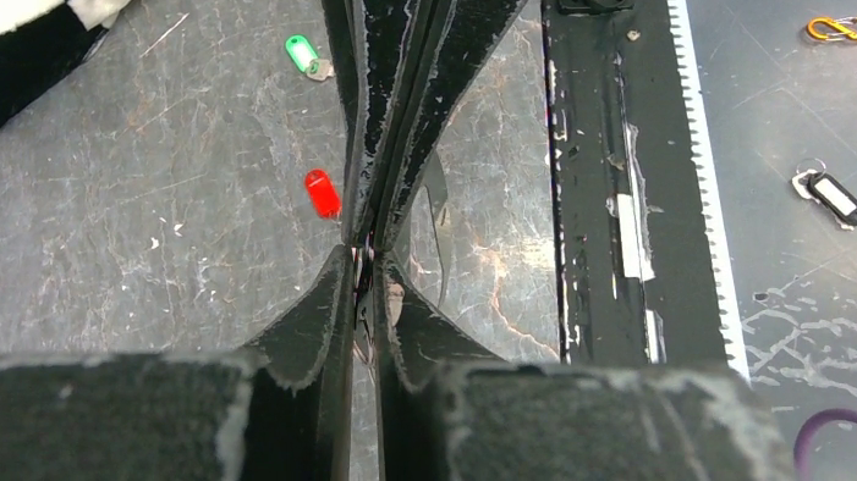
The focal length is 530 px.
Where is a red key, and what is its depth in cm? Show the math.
Pixel: (320, 187)
Endpoints: (313, 171), (333, 217)
Apparent size = √((333 - 313)² + (217 - 171)²) = 50 px
Actual size ≈ 4.7 cm
Distance = focal length · actual size / apparent size = 530 · 4.7 / 50 = 49.8 cm
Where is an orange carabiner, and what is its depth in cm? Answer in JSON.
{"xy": [839, 26], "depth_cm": 45.9}
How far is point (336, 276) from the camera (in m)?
0.118
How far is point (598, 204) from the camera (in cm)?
43.7
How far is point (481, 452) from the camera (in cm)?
3.0
